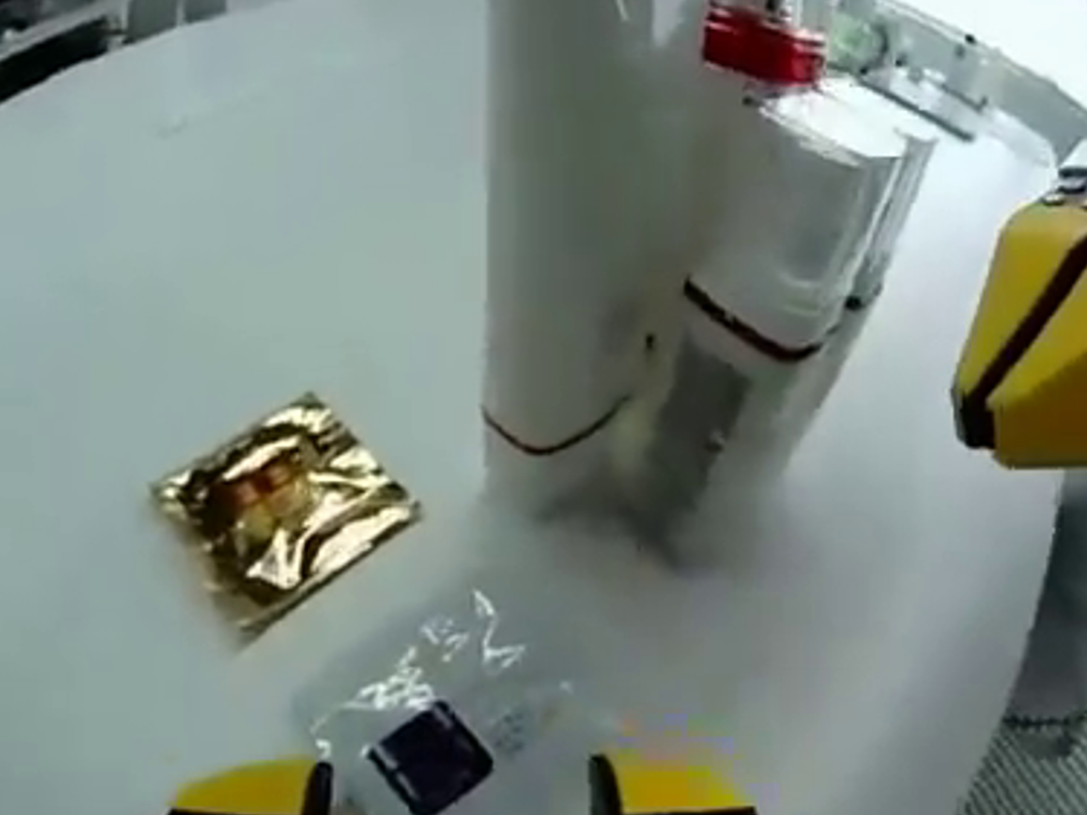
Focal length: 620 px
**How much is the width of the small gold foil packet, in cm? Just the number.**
6.0

